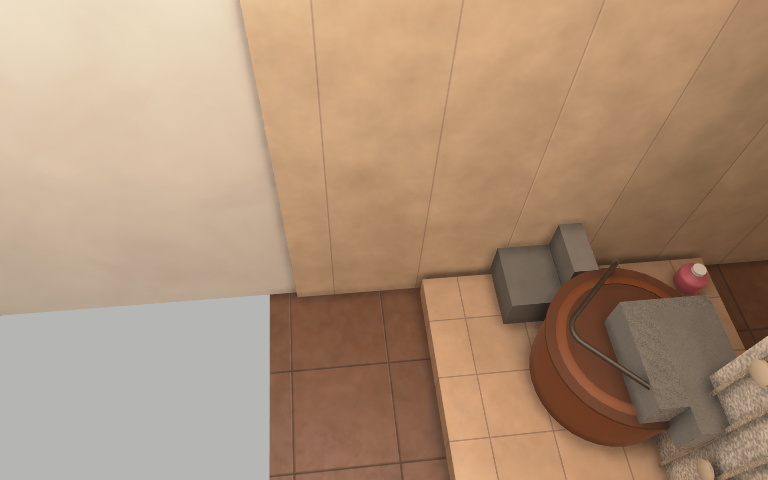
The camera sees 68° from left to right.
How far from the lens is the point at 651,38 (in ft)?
4.18

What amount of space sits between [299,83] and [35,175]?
0.74 metres

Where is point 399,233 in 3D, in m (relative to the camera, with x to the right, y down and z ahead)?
(0.049, -0.021, 1.818)

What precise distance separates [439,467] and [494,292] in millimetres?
613

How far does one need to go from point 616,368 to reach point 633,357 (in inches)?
3.13

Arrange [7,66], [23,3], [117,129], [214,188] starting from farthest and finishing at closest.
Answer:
[214,188] > [117,129] > [7,66] > [23,3]

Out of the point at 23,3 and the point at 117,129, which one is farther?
the point at 117,129

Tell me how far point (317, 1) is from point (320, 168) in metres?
0.49

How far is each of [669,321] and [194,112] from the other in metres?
1.34

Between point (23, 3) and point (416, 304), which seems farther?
point (416, 304)

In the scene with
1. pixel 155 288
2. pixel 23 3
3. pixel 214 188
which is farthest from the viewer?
pixel 155 288

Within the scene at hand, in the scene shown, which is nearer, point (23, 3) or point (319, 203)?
point (23, 3)

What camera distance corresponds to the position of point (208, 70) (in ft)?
4.08

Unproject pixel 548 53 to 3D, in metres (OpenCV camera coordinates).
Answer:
(0.366, -0.416, 1.278)

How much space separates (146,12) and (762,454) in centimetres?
162.6

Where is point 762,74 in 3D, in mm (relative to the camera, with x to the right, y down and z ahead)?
(926, -405, 1404)

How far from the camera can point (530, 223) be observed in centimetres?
185.1

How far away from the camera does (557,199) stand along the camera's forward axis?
1.75 m

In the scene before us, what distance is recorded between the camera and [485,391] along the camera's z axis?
182.3 centimetres

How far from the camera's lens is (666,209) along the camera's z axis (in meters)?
1.87

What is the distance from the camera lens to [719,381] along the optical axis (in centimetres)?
143.5

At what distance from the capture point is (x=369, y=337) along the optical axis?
2.02 meters

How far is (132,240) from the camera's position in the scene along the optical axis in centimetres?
173.0
